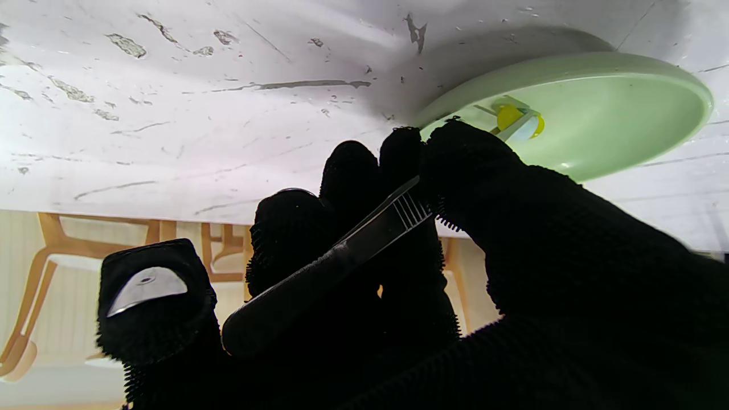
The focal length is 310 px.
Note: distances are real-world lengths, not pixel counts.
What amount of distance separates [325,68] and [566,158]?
0.377 feet

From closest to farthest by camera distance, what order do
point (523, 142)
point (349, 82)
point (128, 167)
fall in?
point (349, 82) → point (523, 142) → point (128, 167)

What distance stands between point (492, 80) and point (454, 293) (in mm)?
409

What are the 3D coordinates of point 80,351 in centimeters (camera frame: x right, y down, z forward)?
(-32.9, 17.5, 36.8)

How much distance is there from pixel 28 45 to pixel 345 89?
0.328 feet

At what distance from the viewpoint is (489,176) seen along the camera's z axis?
0.240 feet

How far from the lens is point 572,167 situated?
143 mm

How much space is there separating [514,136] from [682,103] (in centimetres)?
4.7

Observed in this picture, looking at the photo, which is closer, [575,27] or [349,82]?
[575,27]

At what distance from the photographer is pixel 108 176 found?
0.662 ft

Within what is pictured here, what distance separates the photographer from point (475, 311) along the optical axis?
1.492ft

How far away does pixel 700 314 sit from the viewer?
0.143ft

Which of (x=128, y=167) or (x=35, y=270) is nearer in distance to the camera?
(x=128, y=167)

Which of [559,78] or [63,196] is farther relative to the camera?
[63,196]

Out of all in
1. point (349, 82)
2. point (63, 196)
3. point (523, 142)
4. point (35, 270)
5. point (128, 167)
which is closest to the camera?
point (349, 82)

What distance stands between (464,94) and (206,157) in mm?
140

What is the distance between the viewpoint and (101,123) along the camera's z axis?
0.455 ft

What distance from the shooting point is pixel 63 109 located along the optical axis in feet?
0.42

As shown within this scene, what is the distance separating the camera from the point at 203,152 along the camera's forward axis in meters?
0.17

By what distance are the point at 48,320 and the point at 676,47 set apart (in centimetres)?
56.5

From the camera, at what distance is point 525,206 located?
0.06m

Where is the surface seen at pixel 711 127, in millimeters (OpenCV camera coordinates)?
(157, -34, 134)

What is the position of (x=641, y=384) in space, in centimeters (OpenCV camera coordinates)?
(4.0, 2.5, 4.3)
